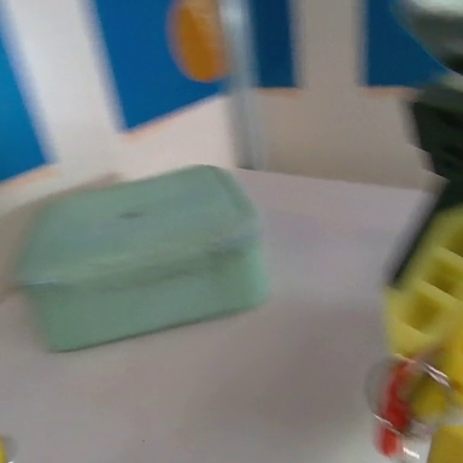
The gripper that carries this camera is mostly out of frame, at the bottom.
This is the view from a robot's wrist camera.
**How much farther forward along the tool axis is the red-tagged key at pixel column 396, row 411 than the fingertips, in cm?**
About 3.8 centimeters, forward only.

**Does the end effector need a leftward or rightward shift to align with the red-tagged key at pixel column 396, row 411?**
For the red-tagged key at pixel column 396, row 411, it's right.

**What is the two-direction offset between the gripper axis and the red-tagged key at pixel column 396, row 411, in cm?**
Go 5.3 centimeters right and 2.3 centimeters down.

